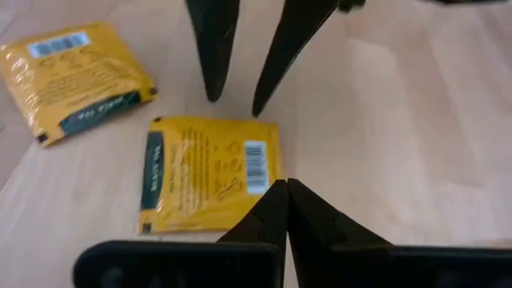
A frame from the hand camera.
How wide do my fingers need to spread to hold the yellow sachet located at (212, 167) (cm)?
About 7.3 centimeters
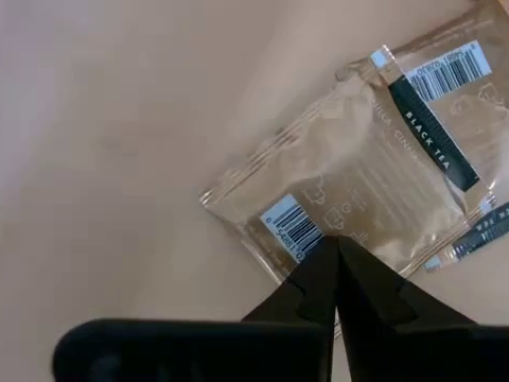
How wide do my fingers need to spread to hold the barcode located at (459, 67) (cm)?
About 1.1 centimeters
